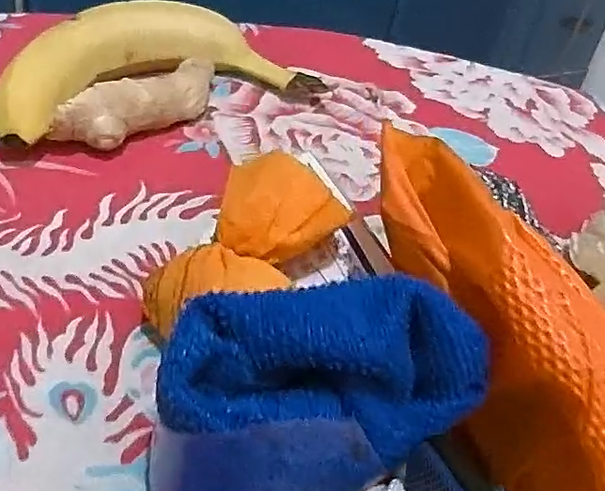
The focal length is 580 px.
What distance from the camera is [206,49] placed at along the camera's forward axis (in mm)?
282

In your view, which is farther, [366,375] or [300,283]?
[300,283]

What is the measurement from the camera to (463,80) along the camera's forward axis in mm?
364

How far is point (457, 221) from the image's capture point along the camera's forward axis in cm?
13.0

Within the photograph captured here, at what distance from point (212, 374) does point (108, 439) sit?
0.060m

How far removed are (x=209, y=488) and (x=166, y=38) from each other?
0.229 metres

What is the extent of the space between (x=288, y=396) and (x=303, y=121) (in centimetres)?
19.0

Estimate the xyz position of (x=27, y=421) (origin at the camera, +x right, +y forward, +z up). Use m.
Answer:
(-0.078, 0.148, -0.051)

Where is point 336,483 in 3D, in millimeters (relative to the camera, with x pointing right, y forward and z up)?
(9, 115, -49)

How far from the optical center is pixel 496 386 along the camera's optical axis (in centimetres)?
12.5

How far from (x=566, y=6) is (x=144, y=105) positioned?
1.020 m

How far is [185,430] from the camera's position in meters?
0.110

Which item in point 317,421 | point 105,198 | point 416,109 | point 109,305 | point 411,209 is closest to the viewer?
point 317,421

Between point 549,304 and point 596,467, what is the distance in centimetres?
3.8

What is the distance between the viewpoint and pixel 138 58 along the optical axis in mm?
270

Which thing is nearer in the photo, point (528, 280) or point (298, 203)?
point (528, 280)

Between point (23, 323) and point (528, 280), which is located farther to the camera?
point (23, 323)

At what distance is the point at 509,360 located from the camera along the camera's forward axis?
0.120m

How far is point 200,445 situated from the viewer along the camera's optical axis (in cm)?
11.0

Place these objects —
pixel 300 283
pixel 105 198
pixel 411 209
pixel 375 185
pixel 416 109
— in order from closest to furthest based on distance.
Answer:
pixel 411 209 → pixel 300 283 → pixel 105 198 → pixel 375 185 → pixel 416 109

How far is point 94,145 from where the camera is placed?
0.229 metres

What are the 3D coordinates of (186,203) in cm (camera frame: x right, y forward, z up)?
(-4.5, 22.5, 1.7)

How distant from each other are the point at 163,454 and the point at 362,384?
0.150ft
